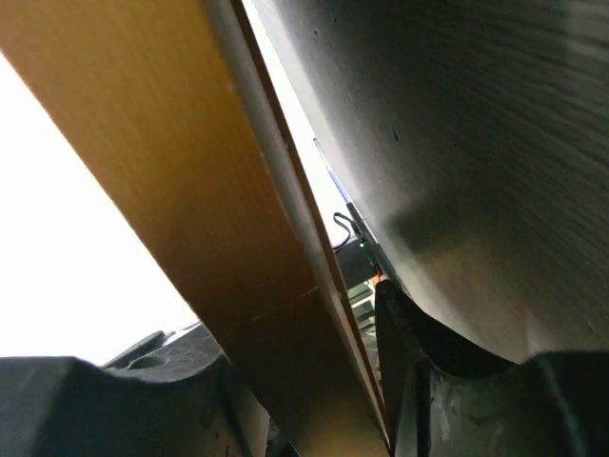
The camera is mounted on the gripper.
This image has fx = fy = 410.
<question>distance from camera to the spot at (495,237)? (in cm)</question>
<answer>10.7 centimeters.</answer>
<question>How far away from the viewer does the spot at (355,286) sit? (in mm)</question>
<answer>618 millimeters.</answer>
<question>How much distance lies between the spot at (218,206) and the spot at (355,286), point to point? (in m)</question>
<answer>0.571 meters.</answer>
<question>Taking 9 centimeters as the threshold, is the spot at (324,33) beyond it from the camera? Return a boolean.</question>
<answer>True</answer>
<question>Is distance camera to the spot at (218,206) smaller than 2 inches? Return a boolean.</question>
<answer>False</answer>
